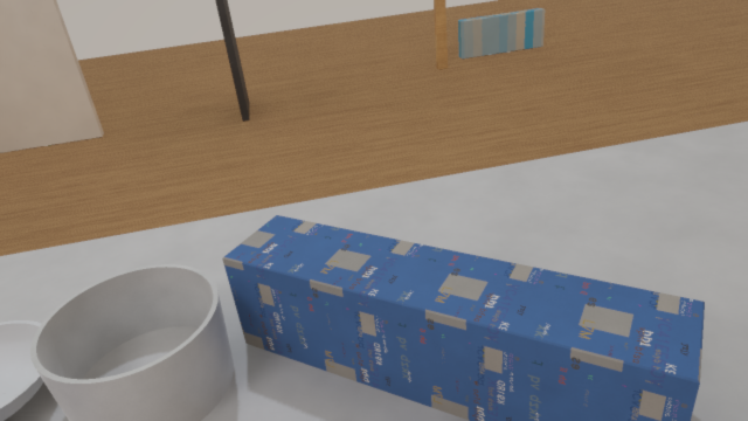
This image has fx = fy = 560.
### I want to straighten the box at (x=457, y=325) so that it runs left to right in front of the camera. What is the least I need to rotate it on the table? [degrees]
about 28 deg

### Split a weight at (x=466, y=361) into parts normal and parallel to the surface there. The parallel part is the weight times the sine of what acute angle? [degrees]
about 90 deg

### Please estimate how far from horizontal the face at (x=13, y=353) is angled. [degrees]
about 41 deg

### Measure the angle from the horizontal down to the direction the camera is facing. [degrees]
about 29 deg

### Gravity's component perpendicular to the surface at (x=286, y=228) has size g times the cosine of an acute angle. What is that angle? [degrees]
about 0 deg

